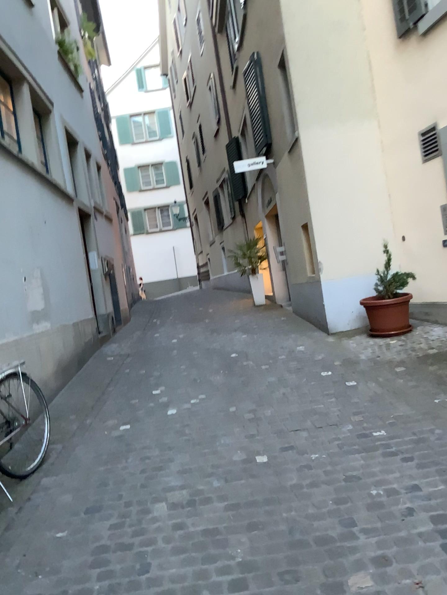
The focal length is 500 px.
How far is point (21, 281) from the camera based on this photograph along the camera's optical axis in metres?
4.50

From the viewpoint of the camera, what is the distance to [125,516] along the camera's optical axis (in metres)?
2.62

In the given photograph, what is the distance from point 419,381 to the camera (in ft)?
13.5

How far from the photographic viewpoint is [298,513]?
2.42 metres

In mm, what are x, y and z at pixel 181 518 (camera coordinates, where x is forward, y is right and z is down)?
(2521, -208, 1159)

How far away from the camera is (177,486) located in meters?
2.88

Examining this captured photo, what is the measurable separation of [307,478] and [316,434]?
63cm

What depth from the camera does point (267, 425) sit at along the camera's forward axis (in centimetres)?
365

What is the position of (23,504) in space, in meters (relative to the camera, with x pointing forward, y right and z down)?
(2.91, -1.17, 1.25)

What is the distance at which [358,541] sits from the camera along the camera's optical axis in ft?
7.02

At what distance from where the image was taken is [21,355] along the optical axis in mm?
4453

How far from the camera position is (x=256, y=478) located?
2836 millimetres

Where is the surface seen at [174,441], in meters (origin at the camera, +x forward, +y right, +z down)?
(3.59, -0.35, 1.09)

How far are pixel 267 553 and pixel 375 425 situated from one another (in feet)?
4.88

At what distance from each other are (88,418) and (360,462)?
254cm

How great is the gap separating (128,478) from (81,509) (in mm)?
370
